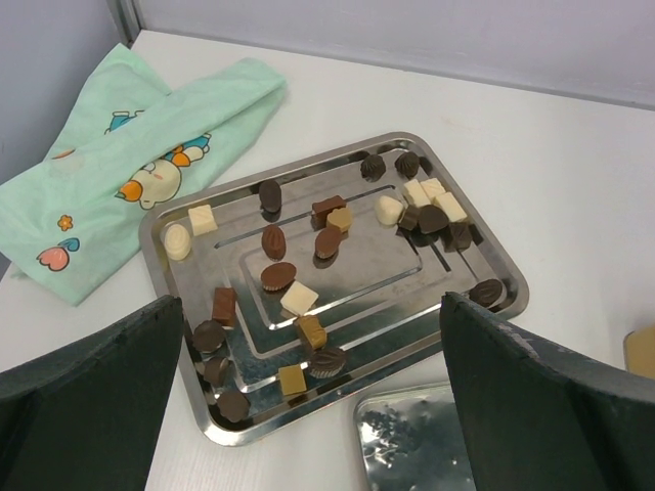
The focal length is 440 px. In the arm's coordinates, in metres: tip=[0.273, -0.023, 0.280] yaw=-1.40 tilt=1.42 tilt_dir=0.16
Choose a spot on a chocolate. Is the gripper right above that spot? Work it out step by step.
Chocolate: at (277, 275)
Spot straight below the gripper: (295, 428)
Offset right in the image ~ -0.019 m
Offset up in the image ~ 0.138 m
Image right, in the arm's axes = (cos(yaw), sin(yaw)) = (cos(-1.40), sin(-1.40)) = (0.170, -0.985)
Image up, in the arm's axes = (-sin(yaw), cos(yaw)) = (0.985, 0.170)
Move = offset right * image right + offset up * image up = -0.019 * (0.170, -0.985) + 0.138 * (0.985, 0.170) = (0.133, 0.042) m
Goal = tip + move = (0.273, -0.023) + (0.133, 0.042) = (0.406, 0.019) m
Length of the move = sqrt(0.133**2 + 0.042**2) = 0.139 m
Lined up (within 0.02 m)? 0.139 >= 0.02, so no
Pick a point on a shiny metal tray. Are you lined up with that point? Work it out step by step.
Shiny metal tray: at (383, 283)
Spot straight below the gripper: (295, 428)
Offset right in the image ~ 0.088 m
Offset up in the image ~ 0.138 m
Image right, in the arm's axes = (cos(yaw), sin(yaw)) = (cos(-1.40), sin(-1.40)) = (0.170, -0.985)
Image up, in the arm's axes = (-sin(yaw), cos(yaw)) = (0.985, 0.170)
Move = offset right * image right + offset up * image up = 0.088 * (0.170, -0.985) + 0.138 * (0.985, 0.170) = (0.151, -0.063) m
Goal = tip + move = (0.273, -0.023) + (0.151, -0.063) = (0.424, -0.086) m
Length of the move = sqrt(0.151**2 + (-0.063)**2) = 0.164 m
Lined up (within 0.02 m)? 0.164 >= 0.02, so no
